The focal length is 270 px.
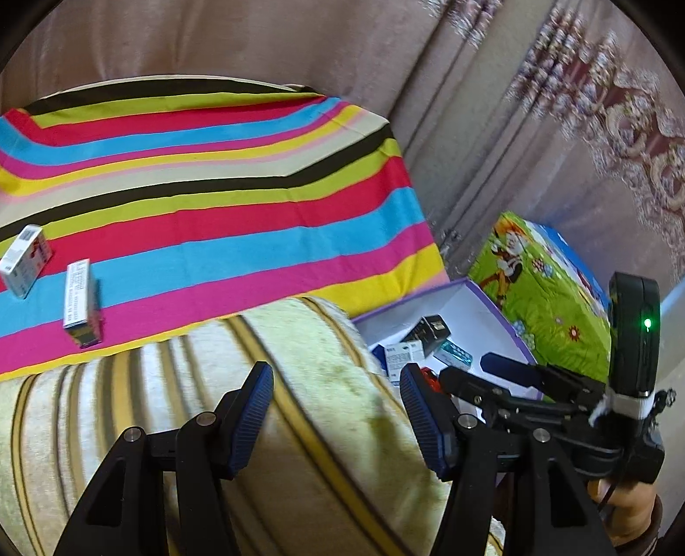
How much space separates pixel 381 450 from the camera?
116mm

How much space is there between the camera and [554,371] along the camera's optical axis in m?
0.163

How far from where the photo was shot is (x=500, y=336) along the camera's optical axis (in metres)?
0.405

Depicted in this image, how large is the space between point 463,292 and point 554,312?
1.035ft

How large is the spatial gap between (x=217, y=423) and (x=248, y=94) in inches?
26.63

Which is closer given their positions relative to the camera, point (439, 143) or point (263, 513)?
point (263, 513)

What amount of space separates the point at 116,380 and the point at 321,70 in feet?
2.449

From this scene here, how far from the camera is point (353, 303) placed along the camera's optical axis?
0.295m

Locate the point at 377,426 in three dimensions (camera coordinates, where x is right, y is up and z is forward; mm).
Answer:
(20, -79, 128)

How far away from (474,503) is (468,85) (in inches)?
36.99

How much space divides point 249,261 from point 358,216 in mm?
197

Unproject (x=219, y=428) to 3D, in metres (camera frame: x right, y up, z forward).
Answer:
(-0.038, -0.047, 0.068)

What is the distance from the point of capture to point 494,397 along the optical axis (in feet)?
0.410

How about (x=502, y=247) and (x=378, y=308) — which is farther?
(x=502, y=247)

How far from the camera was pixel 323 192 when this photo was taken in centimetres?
43.5

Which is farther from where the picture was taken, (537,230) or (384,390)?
(537,230)

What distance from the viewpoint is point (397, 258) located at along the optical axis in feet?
1.210

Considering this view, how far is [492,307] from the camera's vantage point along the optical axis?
0.410 metres

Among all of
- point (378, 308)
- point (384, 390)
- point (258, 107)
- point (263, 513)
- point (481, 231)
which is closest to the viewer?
point (263, 513)

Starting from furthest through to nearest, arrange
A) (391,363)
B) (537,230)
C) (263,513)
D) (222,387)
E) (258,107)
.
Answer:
(537,230)
(258,107)
(391,363)
(222,387)
(263,513)

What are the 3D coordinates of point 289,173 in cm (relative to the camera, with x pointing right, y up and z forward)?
(-9.5, 19.1, 45.8)

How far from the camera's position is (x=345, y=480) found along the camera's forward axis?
97 mm

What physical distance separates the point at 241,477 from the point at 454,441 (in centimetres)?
8.5
